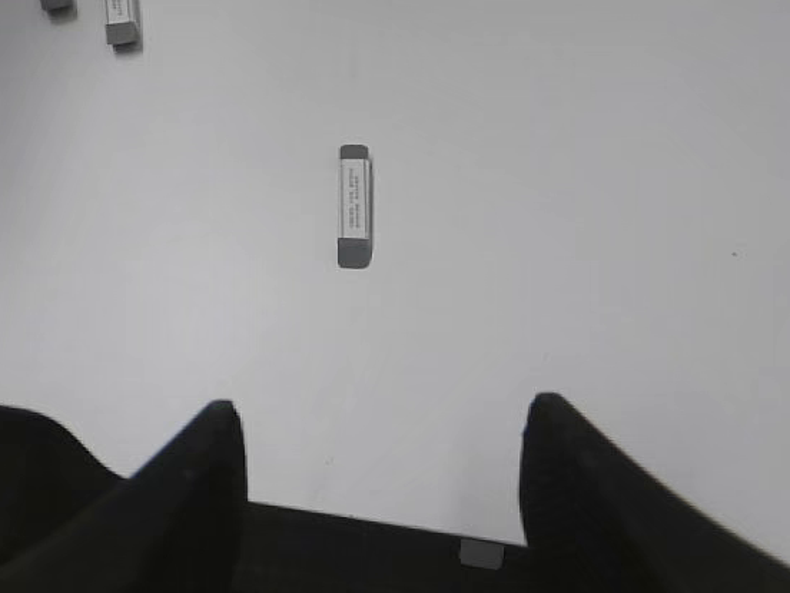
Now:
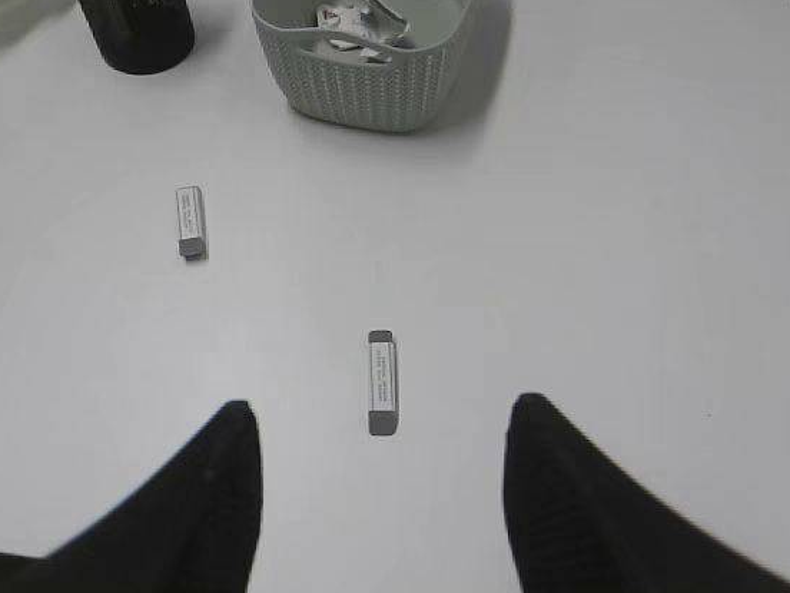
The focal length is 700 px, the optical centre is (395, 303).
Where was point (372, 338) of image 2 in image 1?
[344, 154]
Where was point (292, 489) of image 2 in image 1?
[245, 324]
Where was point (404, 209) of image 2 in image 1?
[386, 3]
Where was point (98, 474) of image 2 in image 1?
[8, 300]
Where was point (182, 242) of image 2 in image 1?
[109, 28]
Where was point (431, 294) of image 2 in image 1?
[416, 105]
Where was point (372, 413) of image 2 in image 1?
[342, 240]
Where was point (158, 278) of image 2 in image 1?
[80, 72]
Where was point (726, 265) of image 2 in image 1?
[766, 85]
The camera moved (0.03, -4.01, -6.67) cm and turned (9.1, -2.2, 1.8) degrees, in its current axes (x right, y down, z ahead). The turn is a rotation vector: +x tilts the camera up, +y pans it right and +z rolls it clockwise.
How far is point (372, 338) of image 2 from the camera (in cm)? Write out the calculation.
In image 1: (344, 154)
Lens distortion: small
With the camera's turn undone = (344, 154) rotated by (-9.1, 2.2, -1.8) degrees = (369, 269)
Parallax in y = 269 - 338 = -69 px
Pixels from centre = 269 - 303 = -34 px
Depth = (focal length * move down - pixels from centre * move ahead) / parallax = (700 * (-4.01) - (-34) * (-6.67)) / (-69) = (-2807 - 226.78) / (-69) = -3033.78 / (-69) = 44.0 cm
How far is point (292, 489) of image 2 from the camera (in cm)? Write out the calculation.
In image 1: (245, 324)
Lens distortion: small
With the camera's turn undone = (245, 324) rotated by (-9.1, 2.2, -1.8) degrees = (273, 441)
Parallax in y = 441 - 489 = -48 px
Pixels from centre = 441 - 303 = 138 px
Depth = (focal length * move down - pixels from centre * move ahead) / parallax = (700 * (-4.01) - 138 * (-6.67)) / (-48) = (-2807 - (-920.46)) / (-48) = -1886.54 / (-48) = 39.3 cm
